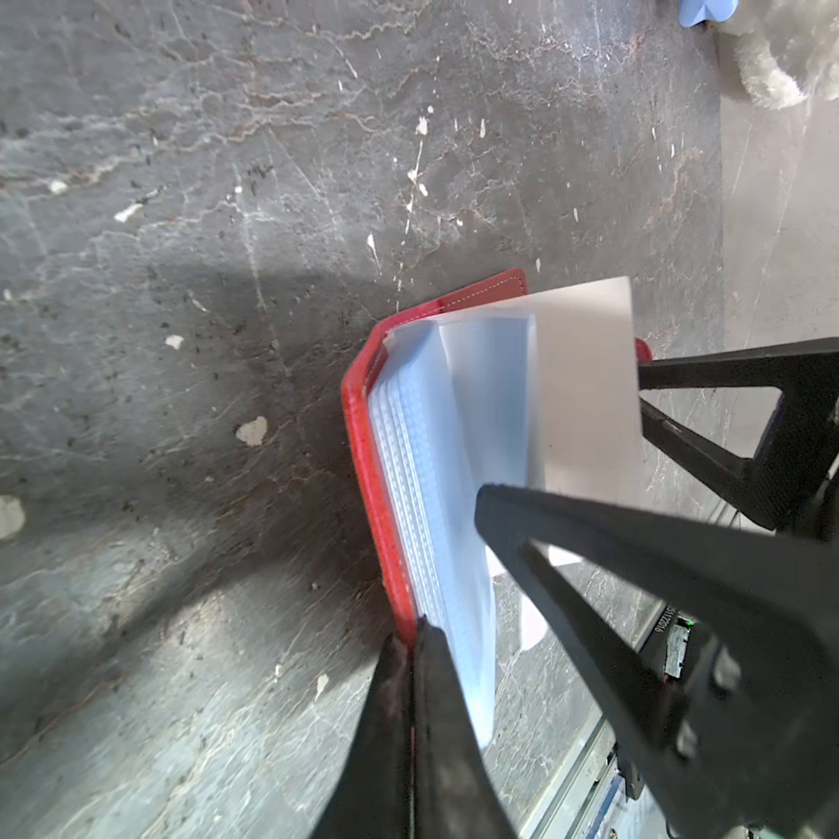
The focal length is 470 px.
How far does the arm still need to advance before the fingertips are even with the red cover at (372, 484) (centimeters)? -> 1.1
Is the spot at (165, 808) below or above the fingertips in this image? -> below
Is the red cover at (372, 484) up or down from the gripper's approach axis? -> up
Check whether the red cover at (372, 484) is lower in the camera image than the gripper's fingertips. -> no
